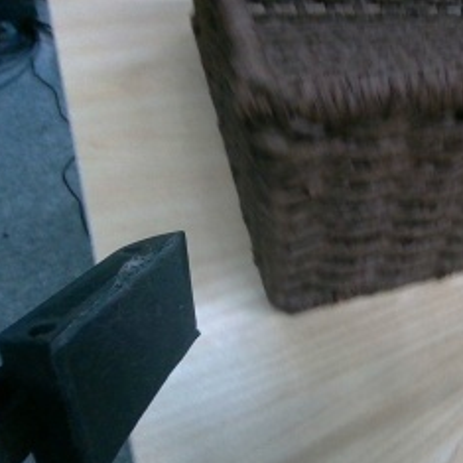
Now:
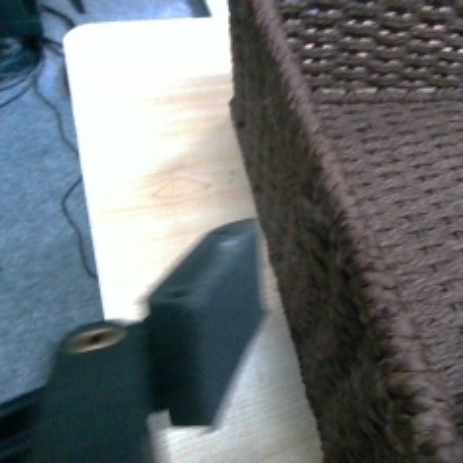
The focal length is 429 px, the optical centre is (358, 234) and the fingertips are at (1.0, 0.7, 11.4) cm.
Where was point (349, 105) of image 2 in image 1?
[300, 21]
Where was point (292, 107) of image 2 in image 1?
out of view
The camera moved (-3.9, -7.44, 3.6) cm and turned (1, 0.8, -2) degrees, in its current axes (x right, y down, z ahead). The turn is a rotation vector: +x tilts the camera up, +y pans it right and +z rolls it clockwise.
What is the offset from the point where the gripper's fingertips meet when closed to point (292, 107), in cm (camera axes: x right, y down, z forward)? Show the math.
Match in image 1: out of view, so can't triangulate
Depth by eye ≈ 14.0 cm
Right of the camera = (x - centre x) × depth / focal length = (292 - 358) × 14.0 / 429 = -2.2 cm
Down from the camera = (y - centre y) × depth / focal length = (107 - 234) × 14.0 / 429 = -4.1 cm
Offset = (right, down, depth) - fingertips = (-2.2, -4.1, 14.0) - (1.0, 0.7, 11.4) = (-3.2, -4.8, 2.6) cm
Would closing now pinch that exact spot? no
